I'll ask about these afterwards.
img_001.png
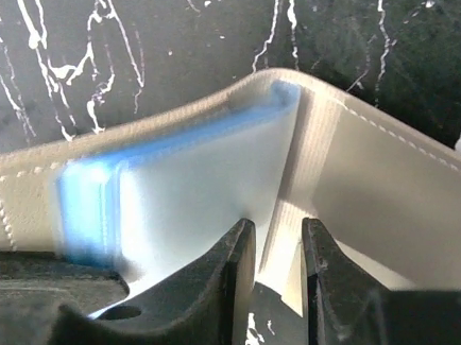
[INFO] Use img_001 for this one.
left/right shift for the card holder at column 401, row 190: right by 1.5 inches
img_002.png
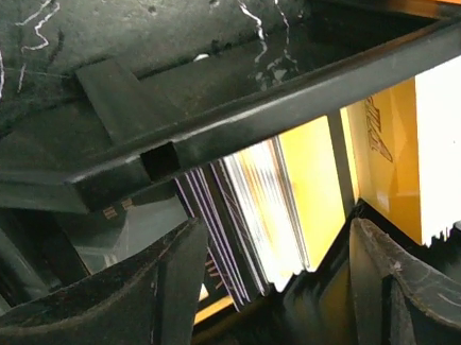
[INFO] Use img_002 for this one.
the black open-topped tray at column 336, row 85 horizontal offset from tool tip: right by 0.7 inches
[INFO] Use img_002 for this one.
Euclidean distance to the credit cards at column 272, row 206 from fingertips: 1.1 inches
